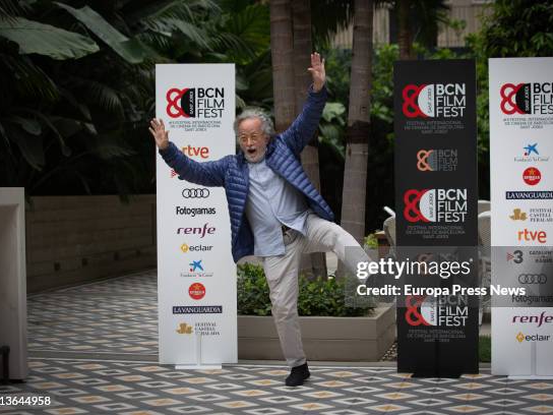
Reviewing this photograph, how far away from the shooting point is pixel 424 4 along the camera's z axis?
21.0 m

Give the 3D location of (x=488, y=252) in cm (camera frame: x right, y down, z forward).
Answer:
(200, 43, 977)

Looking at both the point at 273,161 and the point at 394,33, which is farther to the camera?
the point at 394,33

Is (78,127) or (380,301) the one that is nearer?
(380,301)

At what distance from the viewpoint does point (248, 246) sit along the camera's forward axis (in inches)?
280

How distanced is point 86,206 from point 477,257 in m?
10.5

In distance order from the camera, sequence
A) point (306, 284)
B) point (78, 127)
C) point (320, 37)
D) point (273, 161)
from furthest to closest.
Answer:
point (320, 37) → point (78, 127) → point (306, 284) → point (273, 161)

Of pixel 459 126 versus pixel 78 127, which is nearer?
pixel 459 126

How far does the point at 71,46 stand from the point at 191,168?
15.0 feet

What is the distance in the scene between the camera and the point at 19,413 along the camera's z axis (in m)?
6.46

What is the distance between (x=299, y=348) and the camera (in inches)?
283

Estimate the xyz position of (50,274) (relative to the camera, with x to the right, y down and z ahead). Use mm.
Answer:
(-3339, 983, 15361)

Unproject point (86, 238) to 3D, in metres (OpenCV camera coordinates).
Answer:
(-3.05, 0.50, 16.74)

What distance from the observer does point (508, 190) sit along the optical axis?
7.25m

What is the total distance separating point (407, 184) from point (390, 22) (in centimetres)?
2564

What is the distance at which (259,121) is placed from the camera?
23.3 ft

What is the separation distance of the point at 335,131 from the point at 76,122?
10.6m

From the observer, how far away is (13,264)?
7472mm

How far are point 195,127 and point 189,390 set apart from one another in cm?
201

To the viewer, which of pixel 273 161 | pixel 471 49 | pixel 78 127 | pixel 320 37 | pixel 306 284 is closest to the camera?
pixel 273 161

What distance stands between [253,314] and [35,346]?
2.34 meters

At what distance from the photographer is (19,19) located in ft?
37.5

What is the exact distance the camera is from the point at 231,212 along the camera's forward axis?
7.05 metres
